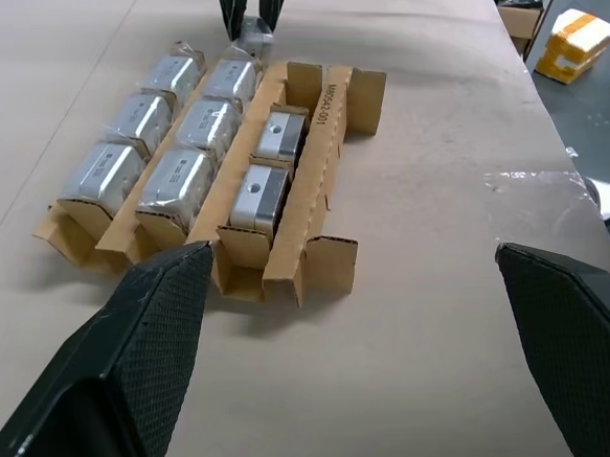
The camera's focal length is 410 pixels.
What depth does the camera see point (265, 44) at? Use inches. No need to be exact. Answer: Approximately 15 inches
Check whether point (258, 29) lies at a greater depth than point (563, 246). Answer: Yes
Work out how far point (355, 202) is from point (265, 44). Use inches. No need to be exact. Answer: Approximately 8 inches
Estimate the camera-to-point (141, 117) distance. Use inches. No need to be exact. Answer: Approximately 10 inches
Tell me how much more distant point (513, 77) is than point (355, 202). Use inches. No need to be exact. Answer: Approximately 3 inches
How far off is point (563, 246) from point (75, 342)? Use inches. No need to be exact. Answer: Approximately 10 inches
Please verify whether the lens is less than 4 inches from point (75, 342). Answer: Yes
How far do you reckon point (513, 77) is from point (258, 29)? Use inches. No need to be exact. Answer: Approximately 9 inches
